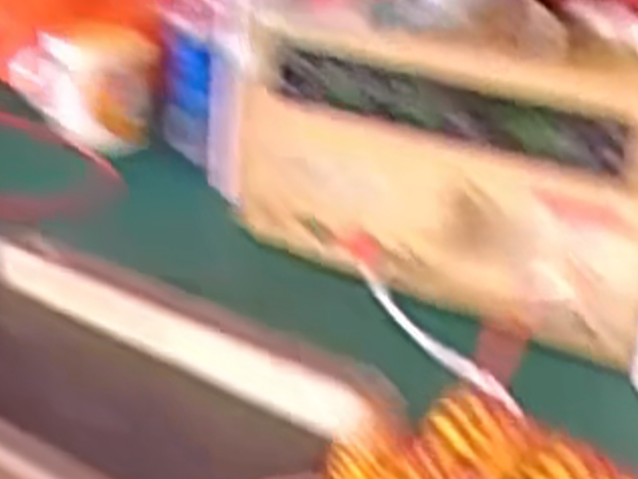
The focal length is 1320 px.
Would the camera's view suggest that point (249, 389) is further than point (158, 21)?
No

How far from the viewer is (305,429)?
0.69m

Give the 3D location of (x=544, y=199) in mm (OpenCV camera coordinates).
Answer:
(131, -23, 787)

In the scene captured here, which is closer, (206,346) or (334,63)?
(206,346)

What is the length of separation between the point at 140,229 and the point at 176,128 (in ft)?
0.34

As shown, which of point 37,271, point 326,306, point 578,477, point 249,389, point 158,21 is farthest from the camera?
point 158,21

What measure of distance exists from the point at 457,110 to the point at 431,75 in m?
0.03

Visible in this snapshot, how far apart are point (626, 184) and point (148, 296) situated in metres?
0.28

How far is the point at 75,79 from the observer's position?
106.3cm

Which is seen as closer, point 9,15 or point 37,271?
point 37,271

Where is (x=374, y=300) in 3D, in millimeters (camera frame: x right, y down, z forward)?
(35, 39, 844)

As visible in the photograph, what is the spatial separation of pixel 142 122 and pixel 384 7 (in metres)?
0.30

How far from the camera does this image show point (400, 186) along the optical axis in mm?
858

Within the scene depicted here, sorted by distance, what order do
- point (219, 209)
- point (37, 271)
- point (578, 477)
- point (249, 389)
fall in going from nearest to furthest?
1. point (578, 477)
2. point (249, 389)
3. point (37, 271)
4. point (219, 209)

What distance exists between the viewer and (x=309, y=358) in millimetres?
696

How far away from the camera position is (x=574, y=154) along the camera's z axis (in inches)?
30.73

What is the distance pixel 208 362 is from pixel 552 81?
0.26 m

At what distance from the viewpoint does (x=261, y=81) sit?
36.08 inches

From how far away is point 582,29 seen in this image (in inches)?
32.25

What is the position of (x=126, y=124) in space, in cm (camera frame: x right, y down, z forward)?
(-15.9, -9.5, 108.9)

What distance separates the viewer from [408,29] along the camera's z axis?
0.85 meters

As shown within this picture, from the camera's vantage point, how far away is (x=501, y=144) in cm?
80.5

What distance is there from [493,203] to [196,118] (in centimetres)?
34.6
